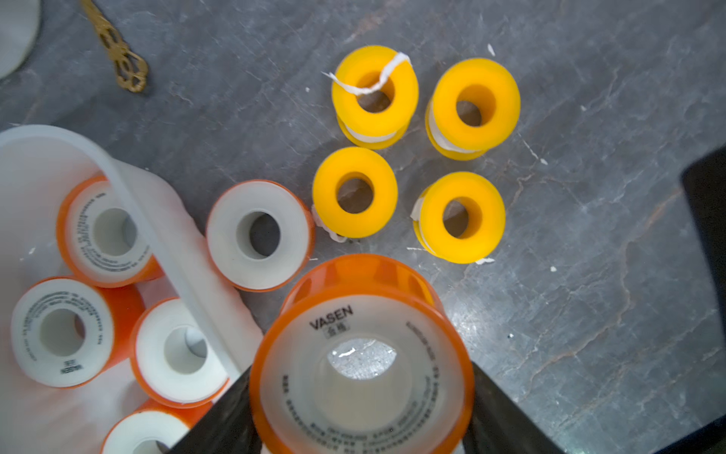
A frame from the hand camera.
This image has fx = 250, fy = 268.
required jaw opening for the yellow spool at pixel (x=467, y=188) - 0.061 m.
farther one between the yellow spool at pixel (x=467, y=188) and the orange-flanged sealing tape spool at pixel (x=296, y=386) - The yellow spool.
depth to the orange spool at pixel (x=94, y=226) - 0.174 m.
